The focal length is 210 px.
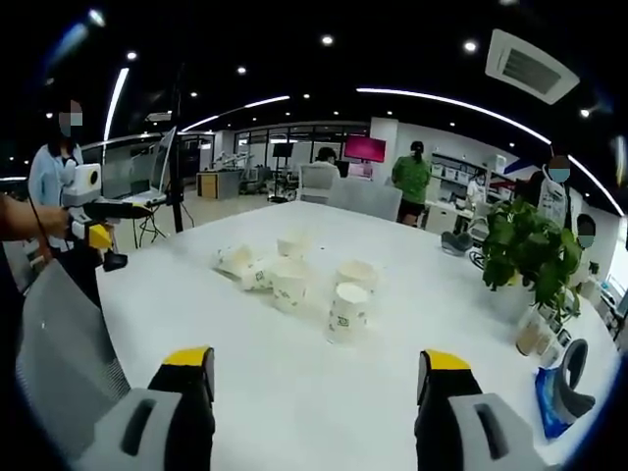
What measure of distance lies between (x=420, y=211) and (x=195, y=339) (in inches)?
100.71

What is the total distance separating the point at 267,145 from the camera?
18.027 feet

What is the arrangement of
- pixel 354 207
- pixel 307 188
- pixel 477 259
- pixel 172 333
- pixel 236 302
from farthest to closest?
pixel 307 188 > pixel 354 207 > pixel 477 259 > pixel 236 302 > pixel 172 333

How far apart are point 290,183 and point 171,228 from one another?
3588 millimetres

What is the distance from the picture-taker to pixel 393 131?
4260 mm

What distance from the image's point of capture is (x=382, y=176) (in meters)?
4.729

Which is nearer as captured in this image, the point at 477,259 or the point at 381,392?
the point at 381,392

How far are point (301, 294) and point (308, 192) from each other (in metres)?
2.193

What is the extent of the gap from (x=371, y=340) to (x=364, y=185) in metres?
1.027

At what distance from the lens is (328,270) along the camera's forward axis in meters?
0.527

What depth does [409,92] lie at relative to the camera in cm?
247.9

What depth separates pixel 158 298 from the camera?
33.9 cm

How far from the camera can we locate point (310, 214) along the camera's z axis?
104.6cm

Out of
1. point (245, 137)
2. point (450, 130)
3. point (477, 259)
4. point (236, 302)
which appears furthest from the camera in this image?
point (245, 137)

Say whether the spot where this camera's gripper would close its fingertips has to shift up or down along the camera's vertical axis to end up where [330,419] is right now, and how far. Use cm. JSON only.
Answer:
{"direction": "down", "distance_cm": 14.3}

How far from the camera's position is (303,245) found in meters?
0.478

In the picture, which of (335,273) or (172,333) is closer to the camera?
(172,333)

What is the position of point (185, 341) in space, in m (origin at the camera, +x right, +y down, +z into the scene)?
(-0.205, 0.141, 0.261)

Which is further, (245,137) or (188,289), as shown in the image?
(245,137)

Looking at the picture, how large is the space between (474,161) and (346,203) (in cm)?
489.2

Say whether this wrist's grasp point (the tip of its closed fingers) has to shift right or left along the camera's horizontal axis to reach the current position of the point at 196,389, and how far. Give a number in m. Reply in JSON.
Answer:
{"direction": "left", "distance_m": 0.057}

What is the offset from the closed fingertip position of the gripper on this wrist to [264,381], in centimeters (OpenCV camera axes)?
(-7.8, 11.4, 10.3)

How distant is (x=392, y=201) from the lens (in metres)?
1.105

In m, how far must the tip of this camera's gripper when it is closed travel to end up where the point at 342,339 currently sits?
0.193

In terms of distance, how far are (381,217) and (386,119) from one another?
4.655 meters

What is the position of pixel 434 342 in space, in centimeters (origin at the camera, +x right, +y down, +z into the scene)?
(21.7, 16.3, 30.7)

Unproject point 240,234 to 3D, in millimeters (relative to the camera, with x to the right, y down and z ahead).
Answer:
(-264, -69, 705)
